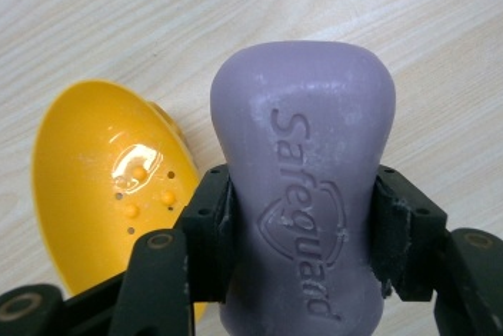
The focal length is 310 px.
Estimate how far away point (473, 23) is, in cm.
20.7
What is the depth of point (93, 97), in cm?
15.0
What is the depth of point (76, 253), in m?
0.155
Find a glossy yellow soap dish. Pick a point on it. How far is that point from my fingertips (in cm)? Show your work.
Where the fingertips would meet: at (300, 185), depth ≈ 11.4 cm
Glossy yellow soap dish: at (115, 176), depth ≈ 17.1 cm
Ahead = object depth - fingertip depth = 17.1 - 11.4 = 5.7 cm
Right of the fingertips ≈ -9.8 cm
Down from the fingertips ≈ -0.1 cm
Straight-line distance = √(ahead² + right² + down²) = √(5.7² + (-9.8)² + (-0.1)²) = 11.3 cm
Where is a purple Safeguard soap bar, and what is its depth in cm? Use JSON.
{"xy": [302, 93], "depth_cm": 6.9}
